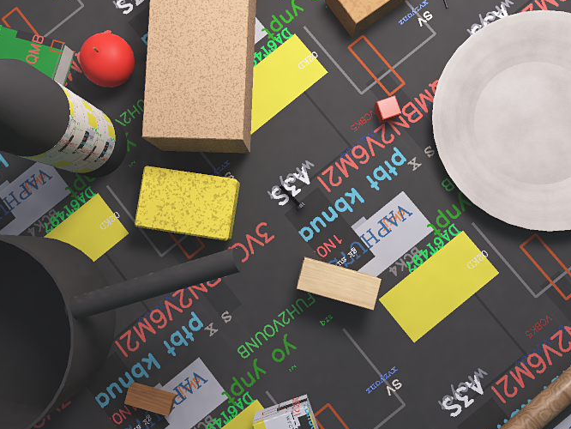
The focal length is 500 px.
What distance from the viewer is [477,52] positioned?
0.56m

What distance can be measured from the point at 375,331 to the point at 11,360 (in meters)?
0.42

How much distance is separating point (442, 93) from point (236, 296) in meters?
0.33

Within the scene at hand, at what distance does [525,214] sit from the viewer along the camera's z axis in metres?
0.55

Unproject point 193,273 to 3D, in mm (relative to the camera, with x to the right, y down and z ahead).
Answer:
(-81, 51, 436)

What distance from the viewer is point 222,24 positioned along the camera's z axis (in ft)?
1.66

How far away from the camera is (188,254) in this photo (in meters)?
0.58

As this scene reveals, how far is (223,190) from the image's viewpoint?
54.1 cm

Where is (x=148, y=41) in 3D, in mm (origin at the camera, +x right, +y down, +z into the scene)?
(-142, -179, 507)

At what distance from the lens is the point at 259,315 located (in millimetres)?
570

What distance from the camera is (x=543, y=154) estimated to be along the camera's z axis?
1.864 ft

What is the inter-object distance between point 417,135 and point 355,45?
0.13 metres

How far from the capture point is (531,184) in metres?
0.57
